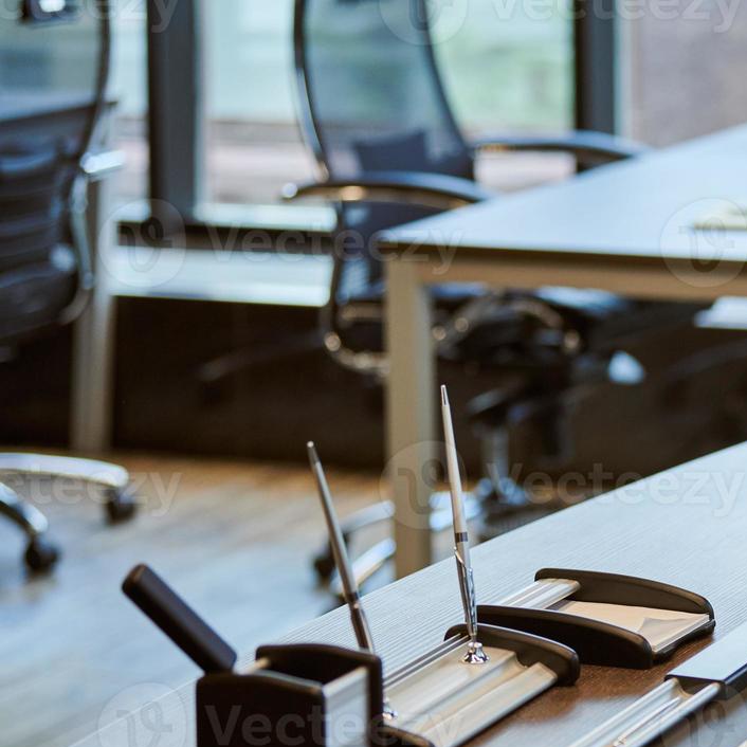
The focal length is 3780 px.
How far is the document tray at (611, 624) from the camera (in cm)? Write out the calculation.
Edges: (481, 605), (710, 633)
Physical span ~ 19.1 cm
Span in pixels = sqrt((710 - 481)**2 + (633 - 605)**2) = 231 px
Distance from the camera = focal length * physical span / span in pixels = 3780 * 19.1 / 231 = 312.5 cm
